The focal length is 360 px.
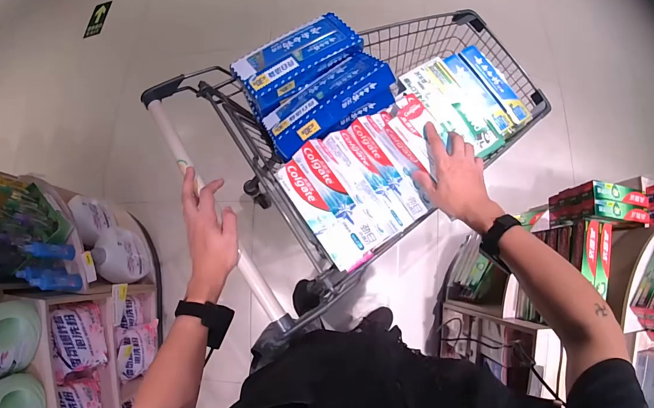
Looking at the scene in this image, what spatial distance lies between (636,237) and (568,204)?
0.26m

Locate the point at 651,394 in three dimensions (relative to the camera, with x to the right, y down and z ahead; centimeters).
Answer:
(70.3, 36.7, 45.3)

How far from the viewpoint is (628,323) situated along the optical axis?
0.56m

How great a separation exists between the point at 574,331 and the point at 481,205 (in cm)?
23.8

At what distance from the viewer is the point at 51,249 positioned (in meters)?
0.79

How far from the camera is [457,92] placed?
0.80 metres

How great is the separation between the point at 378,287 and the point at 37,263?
1340 mm

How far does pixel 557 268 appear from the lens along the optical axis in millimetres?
378

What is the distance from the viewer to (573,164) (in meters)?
1.69

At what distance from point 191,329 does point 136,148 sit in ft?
4.76

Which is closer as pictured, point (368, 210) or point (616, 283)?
point (368, 210)

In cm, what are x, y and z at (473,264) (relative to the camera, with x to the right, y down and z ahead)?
(55.2, 21.4, 127.5)

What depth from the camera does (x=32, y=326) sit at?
2.071 feet

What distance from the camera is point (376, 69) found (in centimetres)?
60.1

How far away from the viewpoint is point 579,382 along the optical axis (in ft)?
0.84

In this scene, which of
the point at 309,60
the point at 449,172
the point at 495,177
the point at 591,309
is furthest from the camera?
the point at 495,177

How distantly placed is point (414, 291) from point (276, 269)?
0.61 meters

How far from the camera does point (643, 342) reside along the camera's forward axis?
54.2cm

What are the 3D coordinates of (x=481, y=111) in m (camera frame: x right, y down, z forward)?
(0.363, -0.230, 0.789)

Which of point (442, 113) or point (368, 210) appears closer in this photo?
point (368, 210)

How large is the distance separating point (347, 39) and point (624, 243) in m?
0.95

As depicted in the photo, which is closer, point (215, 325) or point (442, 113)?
point (215, 325)

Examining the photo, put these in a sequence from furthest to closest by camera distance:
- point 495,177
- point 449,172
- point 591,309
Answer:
point 495,177, point 449,172, point 591,309
